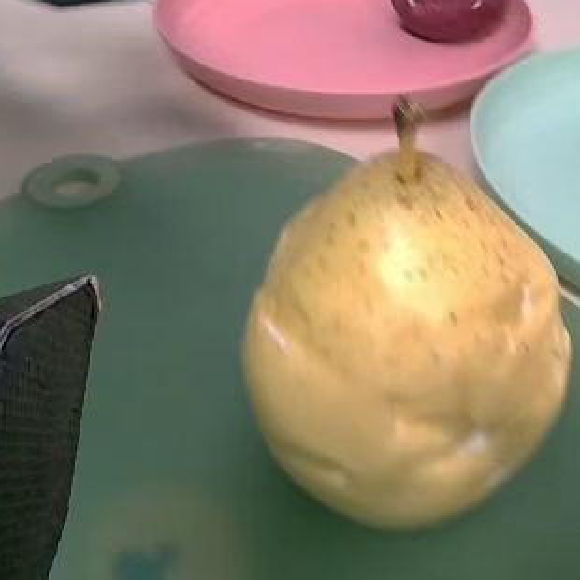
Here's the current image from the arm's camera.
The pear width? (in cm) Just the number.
7.4

